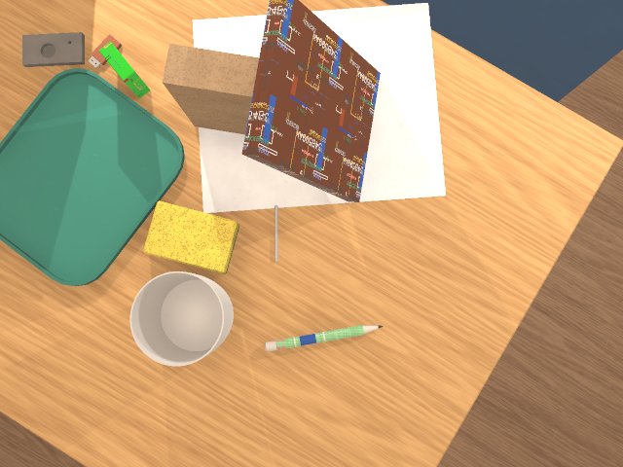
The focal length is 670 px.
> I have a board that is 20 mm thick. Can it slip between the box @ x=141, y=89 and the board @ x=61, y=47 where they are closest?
Yes.
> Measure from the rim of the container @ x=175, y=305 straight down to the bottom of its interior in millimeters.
114 mm.
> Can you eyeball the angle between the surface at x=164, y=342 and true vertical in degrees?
4°.
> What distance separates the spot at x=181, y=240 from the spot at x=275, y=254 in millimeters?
117 mm.
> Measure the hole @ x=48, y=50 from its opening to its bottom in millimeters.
6 mm.
